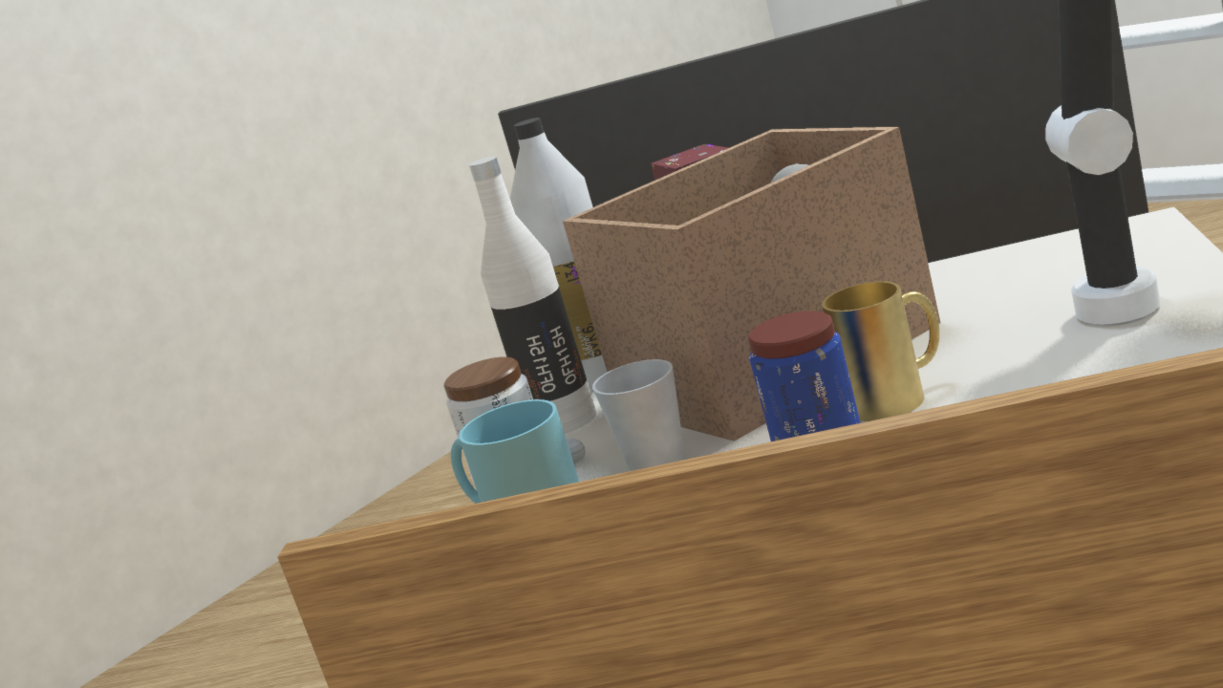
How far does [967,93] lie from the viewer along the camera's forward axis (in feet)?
6.05

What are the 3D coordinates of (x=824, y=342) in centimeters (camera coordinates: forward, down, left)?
(121.8, -0.1, -18.4)

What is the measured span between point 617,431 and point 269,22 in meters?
2.77

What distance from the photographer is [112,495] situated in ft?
11.45

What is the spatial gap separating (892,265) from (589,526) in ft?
2.10

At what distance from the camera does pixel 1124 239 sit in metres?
1.37

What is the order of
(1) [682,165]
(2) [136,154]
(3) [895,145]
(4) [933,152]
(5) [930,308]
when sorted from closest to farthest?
(5) [930,308], (3) [895,145], (1) [682,165], (4) [933,152], (2) [136,154]

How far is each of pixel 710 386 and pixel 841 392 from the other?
0.569ft

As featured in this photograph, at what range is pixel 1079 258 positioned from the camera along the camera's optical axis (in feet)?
5.22

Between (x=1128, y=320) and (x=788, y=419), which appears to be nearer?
(x=788, y=419)

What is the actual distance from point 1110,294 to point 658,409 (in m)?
0.46

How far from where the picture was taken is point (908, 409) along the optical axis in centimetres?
132.5

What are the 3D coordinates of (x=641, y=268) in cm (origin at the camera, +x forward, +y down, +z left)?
(138.5, -7.5, -3.0)

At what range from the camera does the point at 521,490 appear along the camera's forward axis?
124.9 cm

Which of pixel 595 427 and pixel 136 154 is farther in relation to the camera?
pixel 136 154

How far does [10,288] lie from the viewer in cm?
329.9

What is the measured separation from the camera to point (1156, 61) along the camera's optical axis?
14.560 ft

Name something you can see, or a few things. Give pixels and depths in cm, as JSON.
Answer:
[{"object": "cup", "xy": [642, 412], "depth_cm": 131.9}, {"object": "mug", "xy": [881, 346], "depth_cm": 130.2}]
